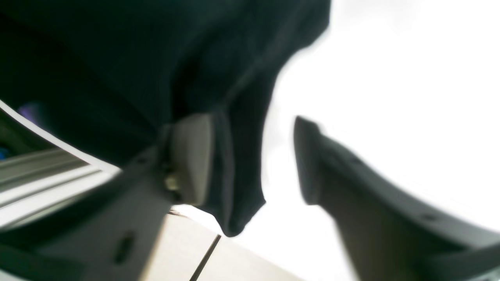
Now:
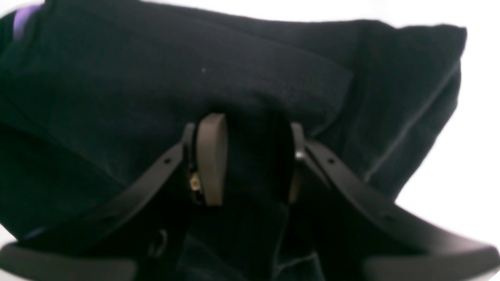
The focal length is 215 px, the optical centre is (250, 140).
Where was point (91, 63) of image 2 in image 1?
out of view
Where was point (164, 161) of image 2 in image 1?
on the gripper
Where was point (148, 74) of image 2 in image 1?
out of view
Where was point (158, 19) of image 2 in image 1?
out of view
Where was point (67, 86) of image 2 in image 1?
out of view
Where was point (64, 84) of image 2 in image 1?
out of view
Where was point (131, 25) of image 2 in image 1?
out of view
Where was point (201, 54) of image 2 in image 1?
out of view
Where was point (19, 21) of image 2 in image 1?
out of view
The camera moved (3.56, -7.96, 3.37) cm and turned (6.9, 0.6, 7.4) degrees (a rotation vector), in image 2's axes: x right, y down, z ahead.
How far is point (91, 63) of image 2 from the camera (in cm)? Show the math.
Match in image 1: out of view, so can't triangulate
Depth ≈ 12.5 cm
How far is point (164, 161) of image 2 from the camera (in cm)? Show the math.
Match in image 1: it moves with the camera, so can't triangulate
Depth ≈ 8.5 cm
